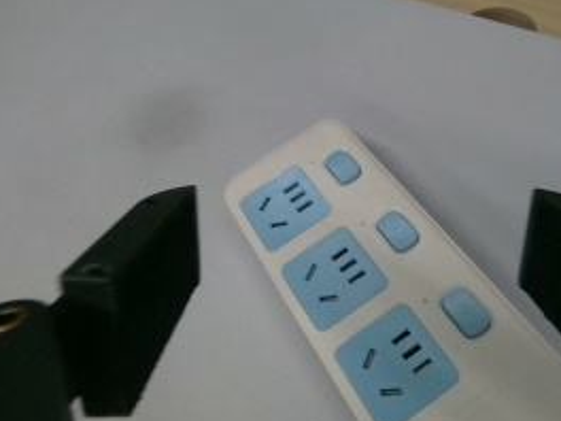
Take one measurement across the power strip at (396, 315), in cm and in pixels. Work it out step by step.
Real span ~ 6.9 cm
Endpoints: (332, 374), (464, 254)
Apparent span = sqrt((464 - 332)**2 + (374 - 254)**2) = 178 px
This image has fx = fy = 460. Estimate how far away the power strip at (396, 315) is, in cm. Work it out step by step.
Depth = focal length * real span / apparent span = 460 * 6.9 / 178 = 17.8 cm
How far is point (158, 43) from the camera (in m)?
0.348
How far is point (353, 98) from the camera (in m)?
0.275
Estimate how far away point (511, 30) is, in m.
0.275
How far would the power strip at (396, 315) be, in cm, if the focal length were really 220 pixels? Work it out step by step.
Depth = focal length * real span / apparent span = 220 * 6.9 / 178 = 8.5 cm
